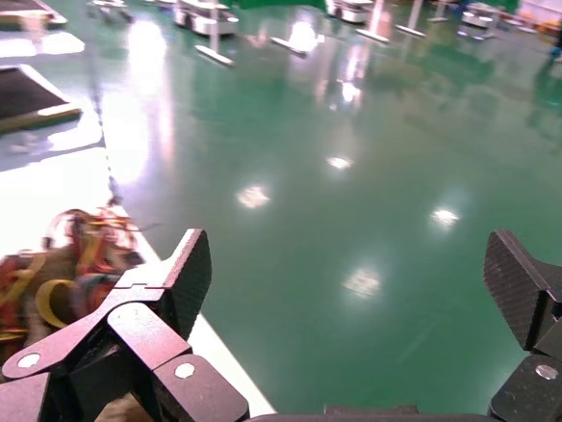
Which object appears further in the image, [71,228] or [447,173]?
[447,173]

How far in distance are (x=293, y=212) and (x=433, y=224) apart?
0.737 meters

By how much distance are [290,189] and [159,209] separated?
0.687 meters

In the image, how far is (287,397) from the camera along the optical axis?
4.425 ft

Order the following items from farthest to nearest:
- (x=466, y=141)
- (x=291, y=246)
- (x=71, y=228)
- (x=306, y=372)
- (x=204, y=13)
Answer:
1. (x=204, y=13)
2. (x=466, y=141)
3. (x=291, y=246)
4. (x=306, y=372)
5. (x=71, y=228)

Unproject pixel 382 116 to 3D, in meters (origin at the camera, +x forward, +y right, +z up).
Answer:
(3.244, 0.800, 0.743)

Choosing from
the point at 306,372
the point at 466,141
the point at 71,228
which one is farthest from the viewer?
the point at 466,141

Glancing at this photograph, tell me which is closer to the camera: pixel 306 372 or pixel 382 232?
pixel 306 372

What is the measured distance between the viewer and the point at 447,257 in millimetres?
1940

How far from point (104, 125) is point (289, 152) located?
1175 millimetres

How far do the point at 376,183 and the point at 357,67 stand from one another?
7.110 ft

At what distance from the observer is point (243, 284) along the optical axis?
1.739 metres

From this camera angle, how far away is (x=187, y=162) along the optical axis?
248.3 centimetres

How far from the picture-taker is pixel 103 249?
1.543 ft

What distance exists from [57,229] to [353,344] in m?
1.253

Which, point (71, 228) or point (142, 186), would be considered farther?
point (142, 186)

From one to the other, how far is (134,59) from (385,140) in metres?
2.331

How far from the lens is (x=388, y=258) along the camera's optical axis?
1918 millimetres

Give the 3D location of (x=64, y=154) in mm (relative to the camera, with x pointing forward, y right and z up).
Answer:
(1698, -829, 217)

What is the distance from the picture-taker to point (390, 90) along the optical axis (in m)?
3.742

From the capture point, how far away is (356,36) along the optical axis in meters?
5.153

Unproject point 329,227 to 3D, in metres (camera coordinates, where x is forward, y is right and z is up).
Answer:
(2.070, 0.244, -0.084)

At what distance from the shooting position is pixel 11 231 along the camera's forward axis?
0.863 metres
